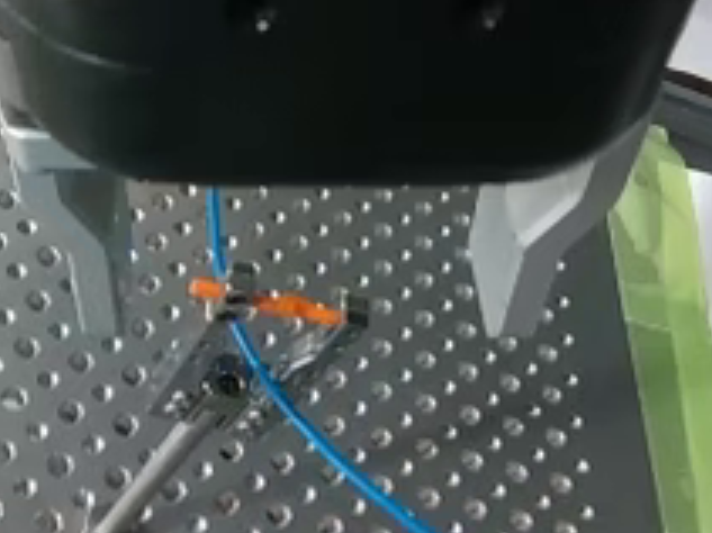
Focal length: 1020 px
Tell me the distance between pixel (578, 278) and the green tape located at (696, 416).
7.9 centimetres

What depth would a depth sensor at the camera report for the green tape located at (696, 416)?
48.2 centimetres

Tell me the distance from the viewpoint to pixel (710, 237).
54.6 centimetres

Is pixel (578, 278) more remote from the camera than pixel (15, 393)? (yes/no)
Yes

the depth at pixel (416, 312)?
44.1 centimetres

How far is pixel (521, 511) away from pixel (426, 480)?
4.1 centimetres

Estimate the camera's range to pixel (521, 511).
41.3 centimetres

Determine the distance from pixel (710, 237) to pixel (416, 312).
18.8 centimetres

